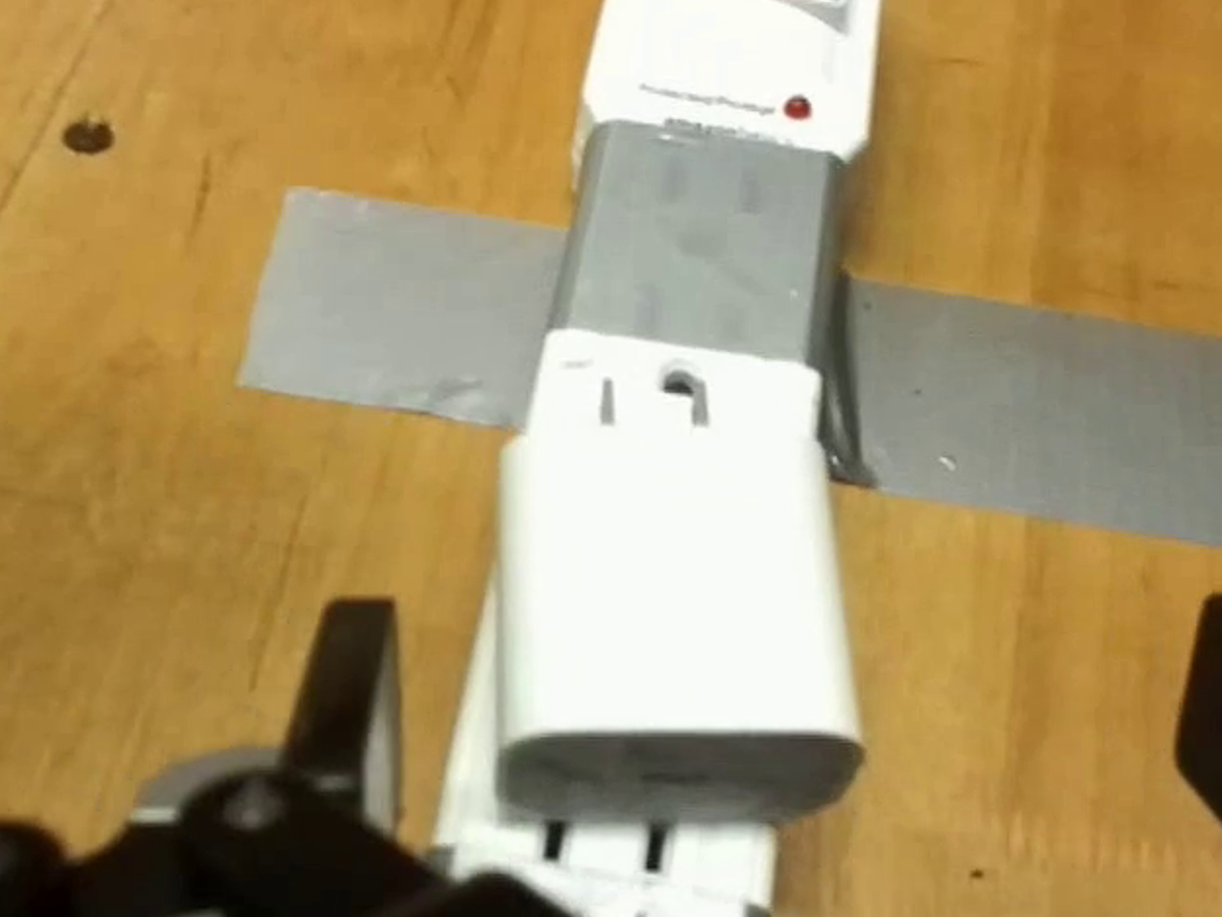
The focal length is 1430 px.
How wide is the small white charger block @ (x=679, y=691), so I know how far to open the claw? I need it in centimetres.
4.3 centimeters
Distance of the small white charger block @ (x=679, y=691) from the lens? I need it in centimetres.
17.0 centimeters
